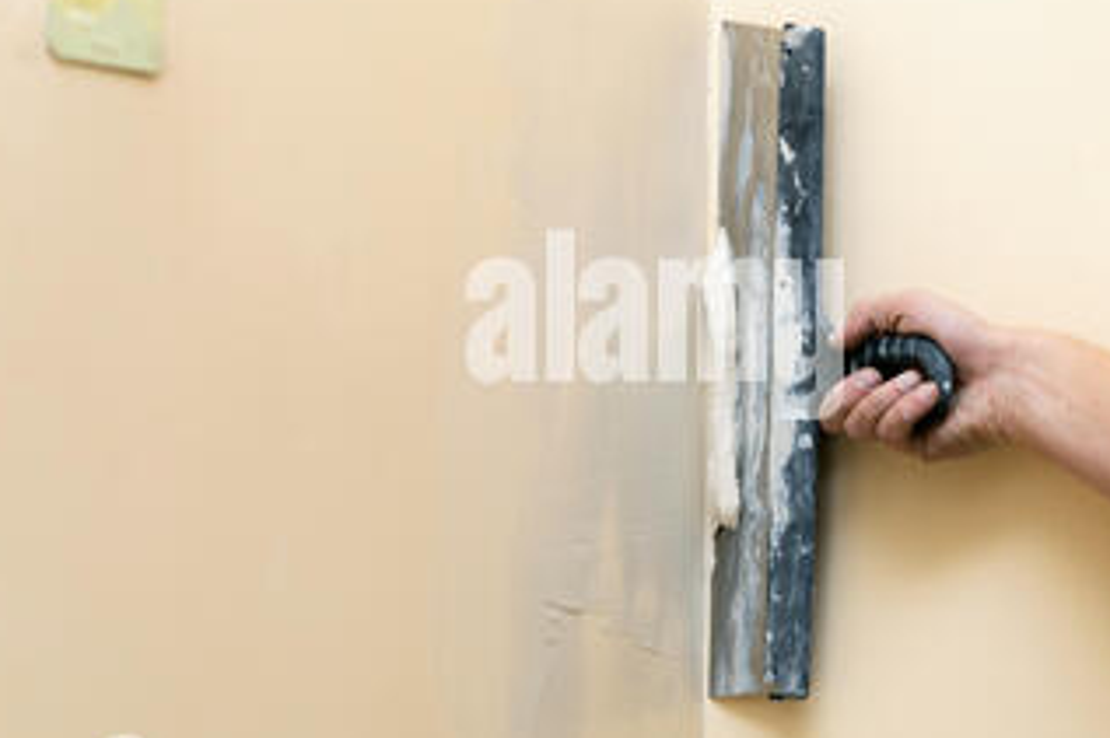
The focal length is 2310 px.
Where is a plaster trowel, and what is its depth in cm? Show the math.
Pixel: (775, 362)
Opposite edges: (775, 697), (789, 26)
Span in pixels = sqrt((789 - 775)^2 + (697 - 26)^2) = 671 px
True span ≈ 41.2 cm
Depth = focal length * true span / span in pixels = 2310 * 41.2 / 671 = 141.8 cm
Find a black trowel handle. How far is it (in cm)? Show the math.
Pixel: (905, 362)
Opposite edges: (866, 341), (954, 393)
Span in pixels = sqrt((954 - 866)^2 + (393 - 341)^2) = 102 px
True span ≈ 6.0 cm
Depth = focal length * true span / span in pixels = 2310 * 6.0 / 102 = 135.9 cm
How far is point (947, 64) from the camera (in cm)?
138.5
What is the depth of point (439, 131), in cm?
130.4
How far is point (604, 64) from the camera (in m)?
1.413
